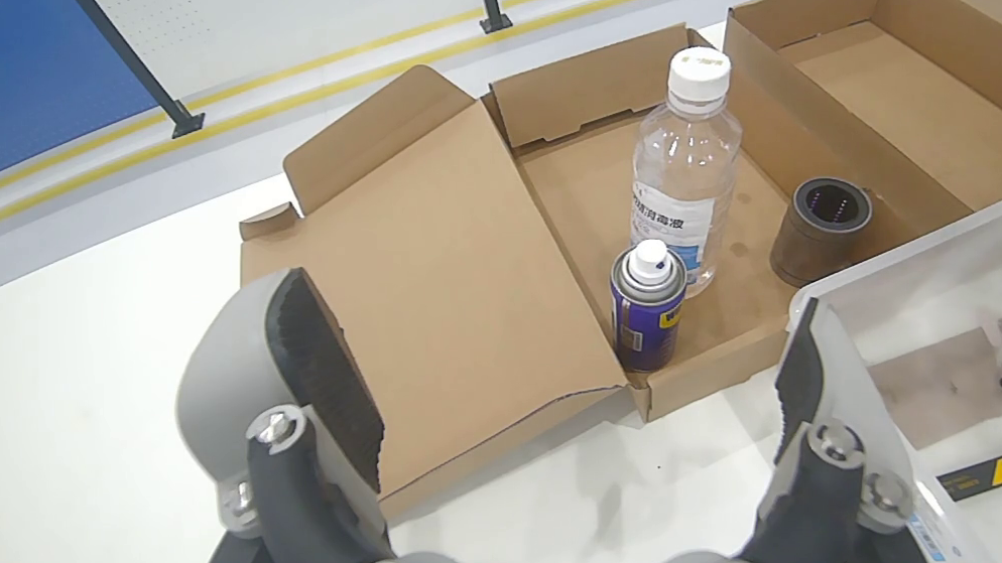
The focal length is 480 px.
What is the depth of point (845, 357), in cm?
10.1
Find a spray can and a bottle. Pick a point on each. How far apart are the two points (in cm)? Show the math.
Spray can: at (648, 278), depth ≈ 26.4 cm
Bottle: at (689, 142), depth ≈ 26.2 cm
Gap in the image plane ≈ 7.7 cm
Depth gap = 26.4 - 26.2 = 0.2 cm
Distance = √(gap in the image plane² + depth gap²) = √(7.7² + 0.2²) = 7.7 cm
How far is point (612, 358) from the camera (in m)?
0.280
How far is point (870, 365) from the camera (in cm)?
32.7
